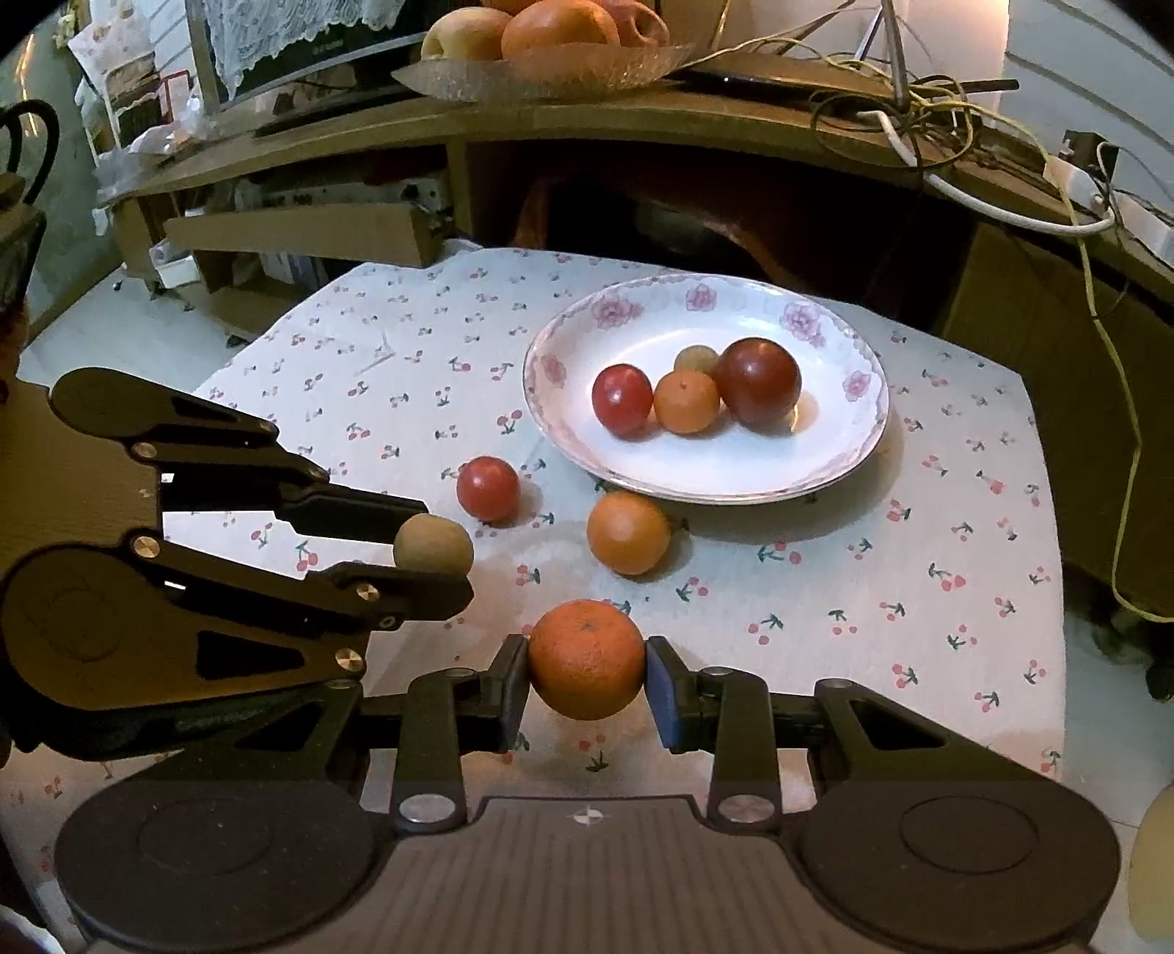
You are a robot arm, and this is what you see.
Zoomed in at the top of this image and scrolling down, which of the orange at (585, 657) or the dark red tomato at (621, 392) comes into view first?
The dark red tomato.
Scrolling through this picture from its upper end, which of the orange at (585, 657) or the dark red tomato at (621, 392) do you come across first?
The dark red tomato.
